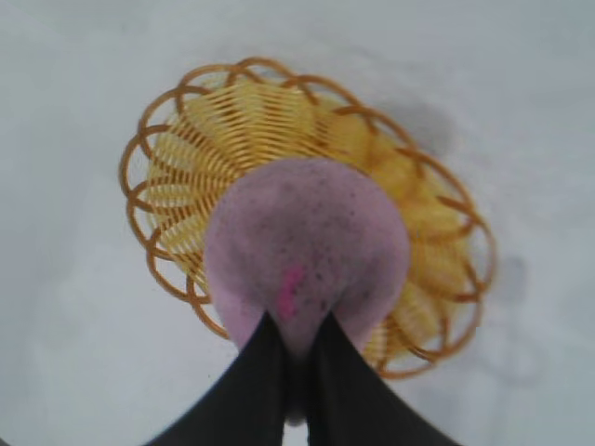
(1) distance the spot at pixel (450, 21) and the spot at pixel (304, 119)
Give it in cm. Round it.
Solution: 9
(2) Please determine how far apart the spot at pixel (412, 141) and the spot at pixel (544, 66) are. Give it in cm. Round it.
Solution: 7
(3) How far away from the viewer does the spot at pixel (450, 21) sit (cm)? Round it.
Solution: 25
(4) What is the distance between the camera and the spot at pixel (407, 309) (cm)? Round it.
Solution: 23
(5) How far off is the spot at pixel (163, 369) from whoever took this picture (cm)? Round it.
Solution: 28
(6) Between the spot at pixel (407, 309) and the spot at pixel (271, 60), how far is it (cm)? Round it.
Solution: 15
